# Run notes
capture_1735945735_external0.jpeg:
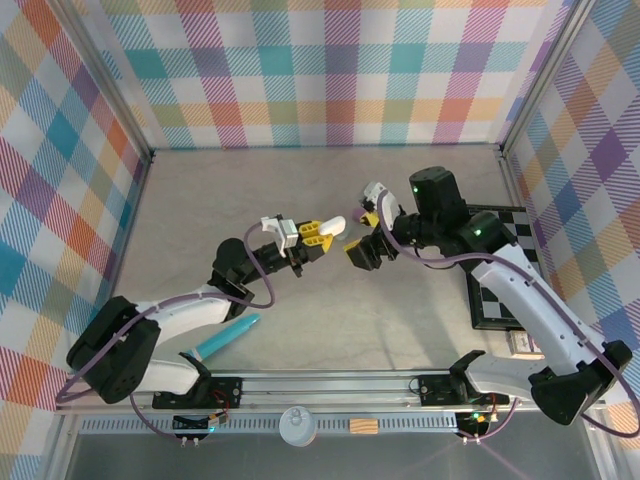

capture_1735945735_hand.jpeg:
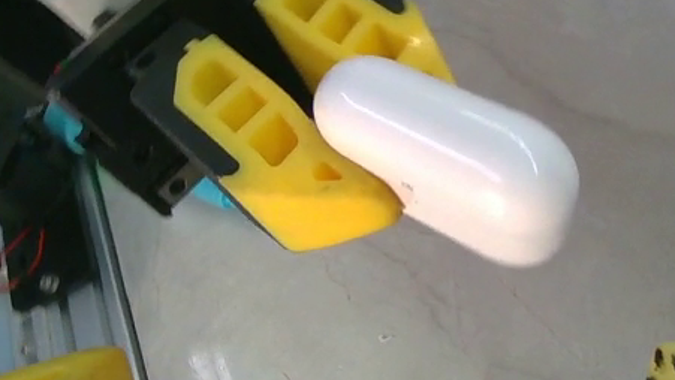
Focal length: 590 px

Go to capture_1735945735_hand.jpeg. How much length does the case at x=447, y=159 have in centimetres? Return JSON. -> {"estimate_cm": 5.6}
